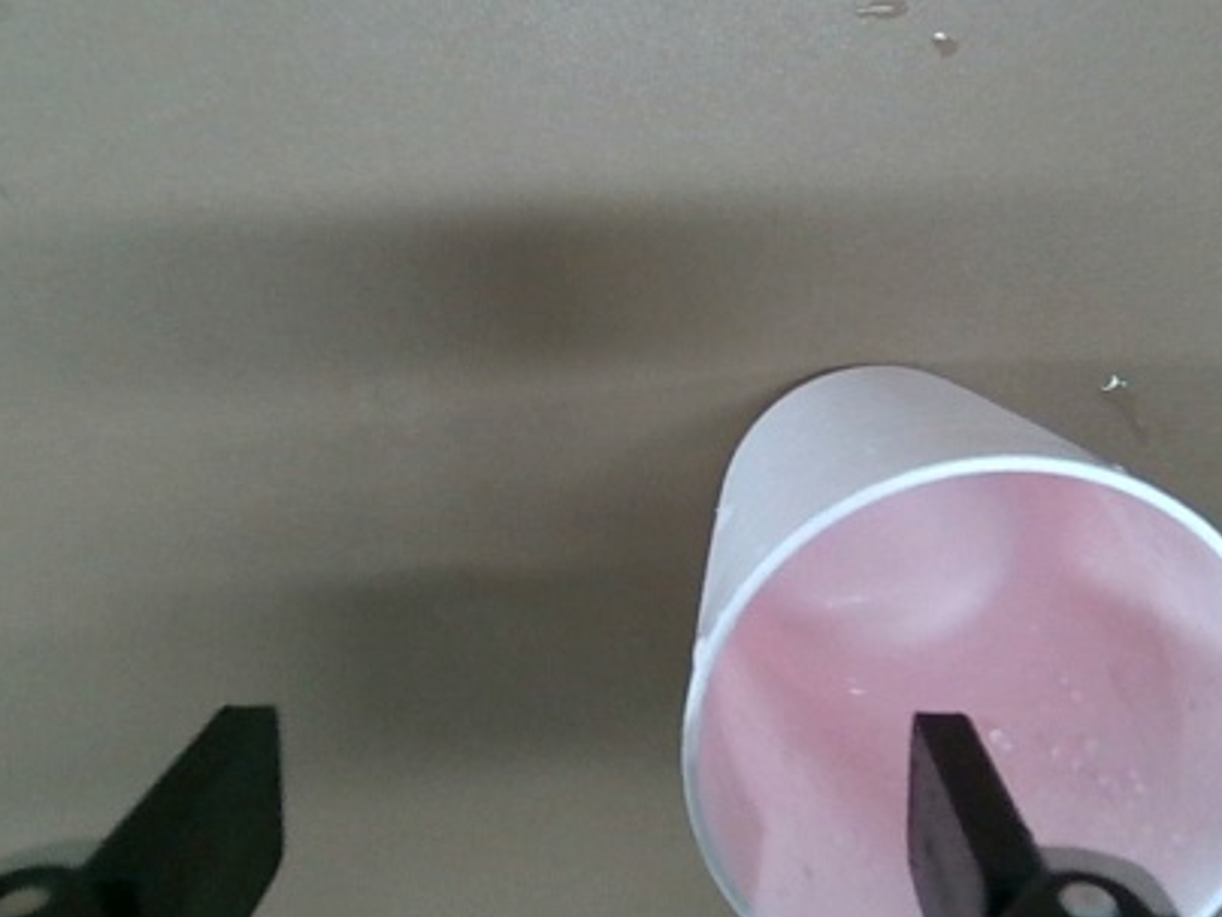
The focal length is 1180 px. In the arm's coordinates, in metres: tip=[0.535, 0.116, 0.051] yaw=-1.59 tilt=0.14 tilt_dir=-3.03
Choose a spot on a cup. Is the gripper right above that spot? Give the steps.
Cup: pixel (1026, 582)
Going straight down, the gripper lands at: (611, 556)
Gap right in the picture ≈ 0.073 m
Gap up in the picture ≈ 0.003 m
Picture right, in the arm's axes = (cos(yaw), sin(yaw)) = (cos(-1.59), sin(-1.59)) = (-0.019, -1.000)
Picture up, in the arm's axes = (-sin(yaw), cos(yaw)) = (1.000, -0.019)
Move = gap right × picture right + gap up × picture up = 0.073 × (-0.019, -1.000) + 0.003 × (1.000, -0.019) = (0.002, -0.073) m
Target = tip + move = (0.535, 0.116) + (0.002, -0.073) = (0.537, 0.043) m
Distance to move = √(0.002² + (-0.073)²) = 0.073 m
Lined up (within 0.02 m)? 0.073 ≥ 0.02, so no
